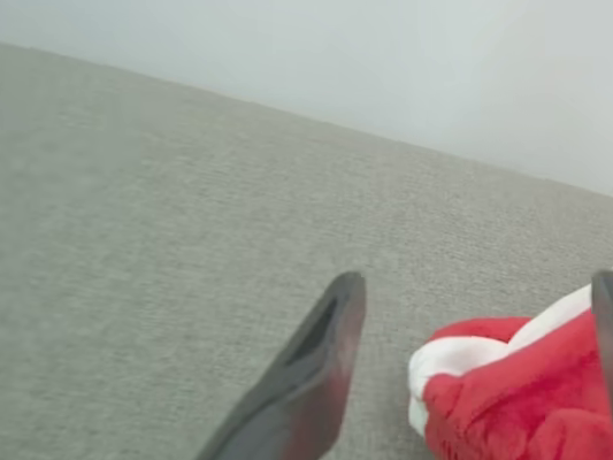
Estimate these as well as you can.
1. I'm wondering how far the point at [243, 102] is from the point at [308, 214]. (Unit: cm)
12.3
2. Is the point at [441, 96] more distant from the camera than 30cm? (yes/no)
Yes
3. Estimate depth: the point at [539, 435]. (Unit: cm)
12.5
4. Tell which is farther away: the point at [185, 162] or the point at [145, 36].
point at [145, 36]
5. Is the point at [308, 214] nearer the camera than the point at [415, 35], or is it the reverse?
point at [308, 214]
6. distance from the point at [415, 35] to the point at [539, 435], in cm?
42.6
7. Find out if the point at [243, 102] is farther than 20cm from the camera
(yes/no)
Yes
